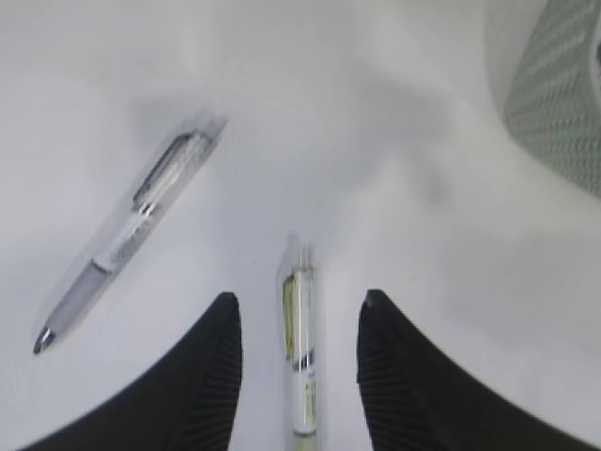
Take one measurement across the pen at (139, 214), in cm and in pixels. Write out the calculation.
Physical size ≈ 14.6 cm
Opposite edges: (34, 353), (214, 118)
Apparent size = √((214 − 34)² + (353 − 118)²) = 296 px
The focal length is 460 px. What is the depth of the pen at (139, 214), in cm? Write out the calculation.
Distance from the camera = focal length × physical size / apparent size = 460 × 14.6 / 296 = 22.7 cm
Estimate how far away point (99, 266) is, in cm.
22.3
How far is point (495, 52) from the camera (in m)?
0.243
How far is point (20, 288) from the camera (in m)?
0.232
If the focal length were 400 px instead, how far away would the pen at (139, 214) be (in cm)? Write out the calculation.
Distance from the camera = focal length × physical size / apparent size = 400 × 14.6 / 296 = 19.7 cm
